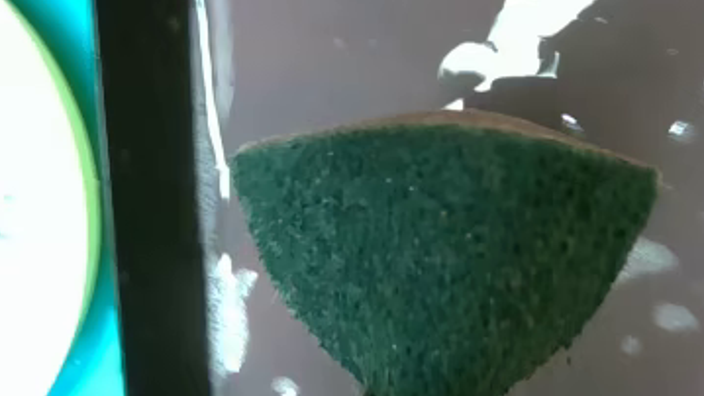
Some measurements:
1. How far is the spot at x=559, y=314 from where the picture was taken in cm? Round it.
The camera is 7 cm from the spot at x=559, y=314.
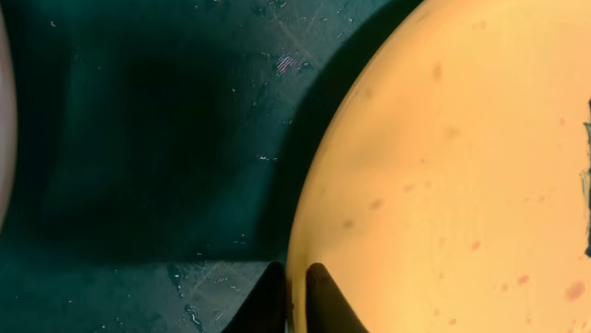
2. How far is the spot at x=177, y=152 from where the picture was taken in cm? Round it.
The camera is 9 cm from the spot at x=177, y=152.
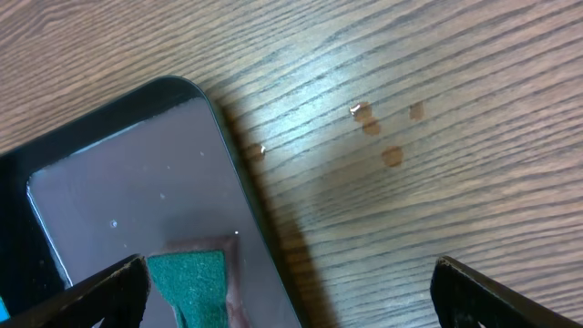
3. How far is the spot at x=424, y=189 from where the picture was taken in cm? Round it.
The camera is 19 cm from the spot at x=424, y=189.
